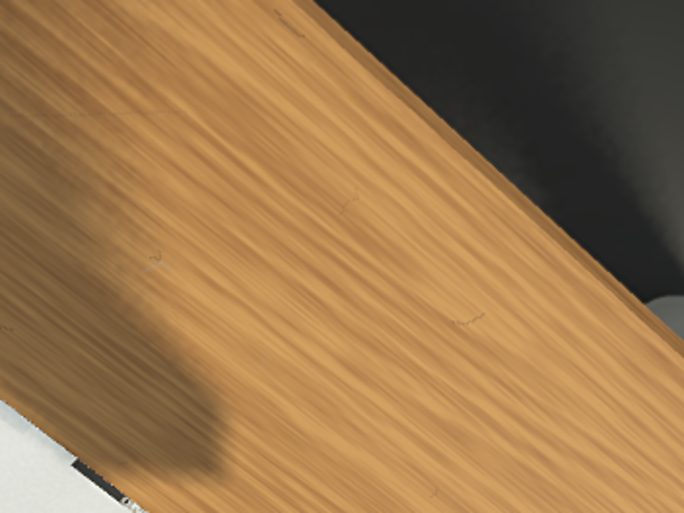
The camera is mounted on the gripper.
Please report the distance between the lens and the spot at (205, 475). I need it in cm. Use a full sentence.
The distance between the camera and the spot at (205, 475) comes out to 12.9cm.
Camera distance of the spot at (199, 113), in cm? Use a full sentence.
The estimated depth of the spot at (199, 113) from the camera is 11.4cm.
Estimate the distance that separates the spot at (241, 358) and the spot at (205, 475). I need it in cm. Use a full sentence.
The spot at (205, 475) lies at a distance from the spot at (241, 358) of about 2.2cm.
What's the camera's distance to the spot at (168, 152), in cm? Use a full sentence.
The depth at the spot at (168, 152) is 11.5cm.
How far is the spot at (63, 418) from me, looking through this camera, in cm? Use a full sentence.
In this image, the depth of the spot at (63, 418) is roughly 12.4cm.
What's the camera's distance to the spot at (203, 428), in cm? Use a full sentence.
The spot at (203, 428) sits 12.7cm from the camera.
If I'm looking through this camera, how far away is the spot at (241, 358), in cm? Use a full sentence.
The spot at (241, 358) has a depth from the camera of 12.4cm.
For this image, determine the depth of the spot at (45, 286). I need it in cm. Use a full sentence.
The distance between the camera and the spot at (45, 286) comes out to 11.8cm.
